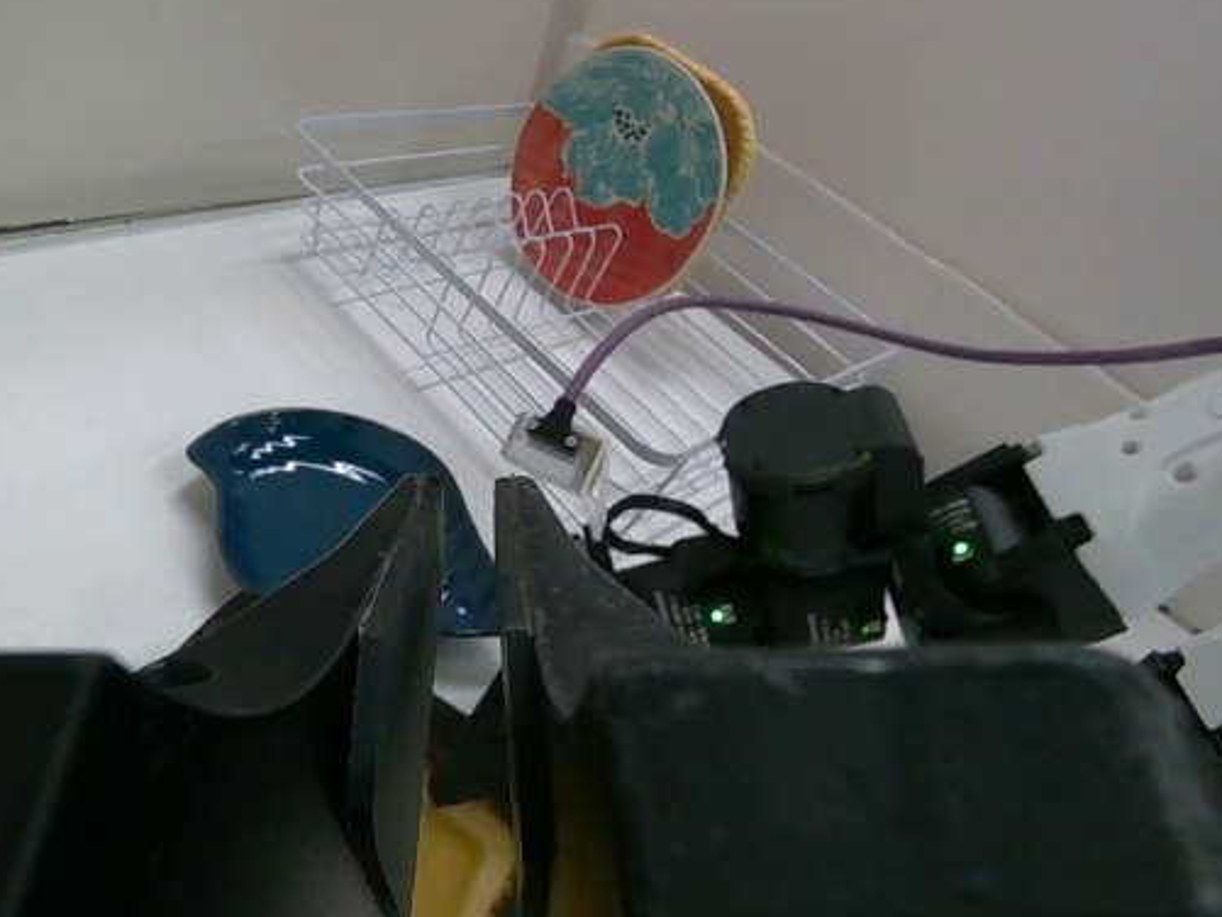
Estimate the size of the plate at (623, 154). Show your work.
Real size ≈ 21.0 cm
Edge pixels: (619, 49), (619, 303)
Apparent size = 303 - 49 = 254 px
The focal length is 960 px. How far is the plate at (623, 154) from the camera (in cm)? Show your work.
Distance from the camera = focal length · real size / apparent size = 960 · 21.0 / 254 = 79.4 cm
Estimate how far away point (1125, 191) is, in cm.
69.9
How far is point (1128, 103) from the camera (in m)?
0.684
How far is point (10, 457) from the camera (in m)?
0.548
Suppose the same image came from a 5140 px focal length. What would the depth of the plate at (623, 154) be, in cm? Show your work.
Distance from the camera = focal length · real size / apparent size = 5140 · 21.0 / 254 = 425.0 cm
